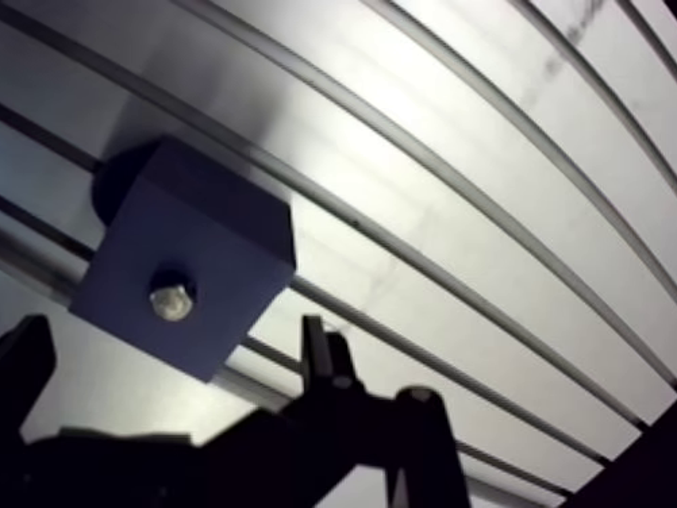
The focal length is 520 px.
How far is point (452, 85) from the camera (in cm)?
24.0
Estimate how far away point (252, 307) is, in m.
0.218
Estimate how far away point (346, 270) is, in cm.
28.9
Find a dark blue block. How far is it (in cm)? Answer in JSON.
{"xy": [200, 226], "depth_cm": 20.1}
